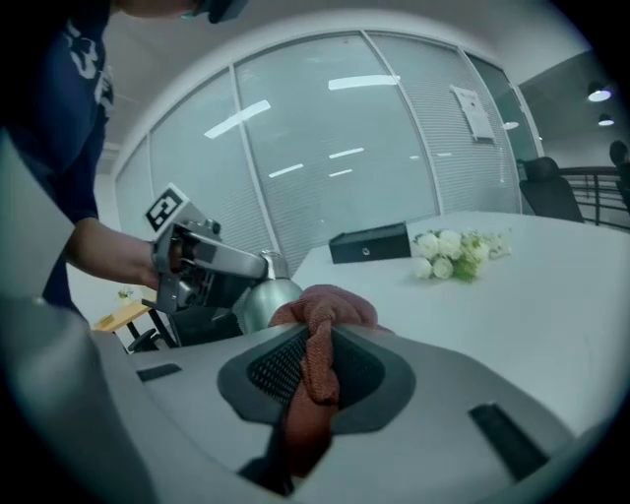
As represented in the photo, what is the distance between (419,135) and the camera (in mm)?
704

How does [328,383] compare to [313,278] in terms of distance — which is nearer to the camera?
[328,383]

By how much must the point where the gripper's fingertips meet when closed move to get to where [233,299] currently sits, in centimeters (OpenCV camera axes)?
(-12.0, 2.0, 9.2)

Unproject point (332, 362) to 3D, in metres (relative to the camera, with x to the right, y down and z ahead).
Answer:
(0.010, 0.082, 0.093)

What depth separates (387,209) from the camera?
0.84 meters

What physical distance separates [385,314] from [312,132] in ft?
3.27

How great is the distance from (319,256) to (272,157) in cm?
69.0

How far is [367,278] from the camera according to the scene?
1.114 ft

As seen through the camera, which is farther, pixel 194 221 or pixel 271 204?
pixel 271 204

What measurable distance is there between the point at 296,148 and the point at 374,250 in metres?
0.79

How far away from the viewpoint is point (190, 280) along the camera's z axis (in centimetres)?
15.9

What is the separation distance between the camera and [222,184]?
0.86 m

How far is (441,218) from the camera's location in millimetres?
719

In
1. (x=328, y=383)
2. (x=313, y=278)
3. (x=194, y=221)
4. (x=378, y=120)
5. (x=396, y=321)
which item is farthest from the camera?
(x=378, y=120)

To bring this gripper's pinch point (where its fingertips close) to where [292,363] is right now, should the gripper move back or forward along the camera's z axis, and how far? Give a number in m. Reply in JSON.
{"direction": "back", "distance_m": 0.025}

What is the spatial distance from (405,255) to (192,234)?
1.459 feet

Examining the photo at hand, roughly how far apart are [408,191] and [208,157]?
1.38m

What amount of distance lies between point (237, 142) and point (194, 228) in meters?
1.02

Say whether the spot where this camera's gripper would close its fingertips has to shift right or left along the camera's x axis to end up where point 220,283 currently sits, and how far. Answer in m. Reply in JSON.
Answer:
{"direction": "left", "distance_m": 0.136}

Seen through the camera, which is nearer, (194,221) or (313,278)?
(194,221)

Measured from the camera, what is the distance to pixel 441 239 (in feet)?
0.67

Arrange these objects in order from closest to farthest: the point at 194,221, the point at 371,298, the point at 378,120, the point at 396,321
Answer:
the point at 194,221
the point at 396,321
the point at 371,298
the point at 378,120

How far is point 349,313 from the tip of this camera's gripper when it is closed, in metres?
0.03

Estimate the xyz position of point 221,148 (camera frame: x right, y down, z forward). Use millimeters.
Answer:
(-669, -709, 799)

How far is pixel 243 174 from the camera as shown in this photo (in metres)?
0.84

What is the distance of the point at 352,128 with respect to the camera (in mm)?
741

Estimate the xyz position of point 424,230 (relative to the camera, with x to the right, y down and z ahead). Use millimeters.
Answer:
(476, -90, 586)
